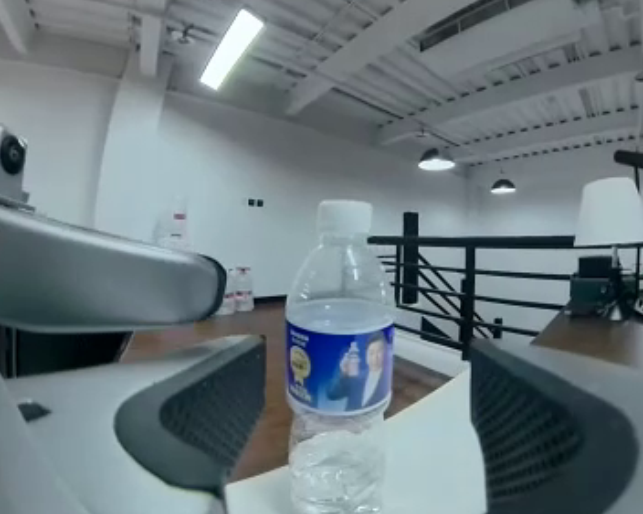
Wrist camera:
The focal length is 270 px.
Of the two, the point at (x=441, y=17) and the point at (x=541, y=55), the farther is the point at (x=541, y=55).
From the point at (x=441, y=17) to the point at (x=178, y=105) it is 2.89 m.
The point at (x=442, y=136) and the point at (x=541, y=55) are 2.39 m apart.
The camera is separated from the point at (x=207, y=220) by 3.15 m.
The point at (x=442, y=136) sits 4.14 m from the camera.
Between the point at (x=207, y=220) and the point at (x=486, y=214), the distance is 5.13 m.
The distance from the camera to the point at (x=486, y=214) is 5.03 m.
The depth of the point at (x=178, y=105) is 2.76 m.
